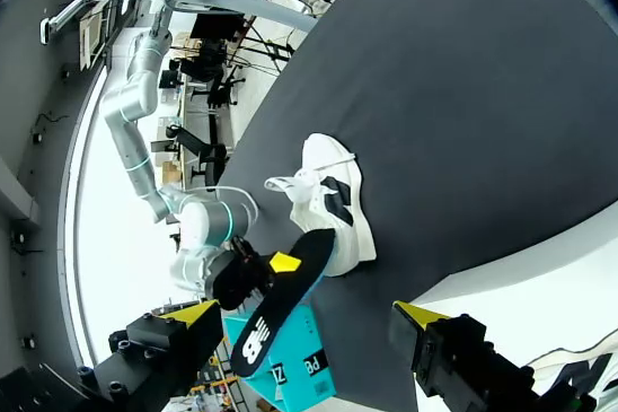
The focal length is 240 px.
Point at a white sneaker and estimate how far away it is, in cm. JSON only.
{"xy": [325, 187], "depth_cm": 42.4}
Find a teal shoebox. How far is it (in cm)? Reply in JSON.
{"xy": [292, 378], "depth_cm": 49.7}
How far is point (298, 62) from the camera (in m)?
0.58
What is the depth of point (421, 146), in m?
0.34
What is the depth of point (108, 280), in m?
2.29
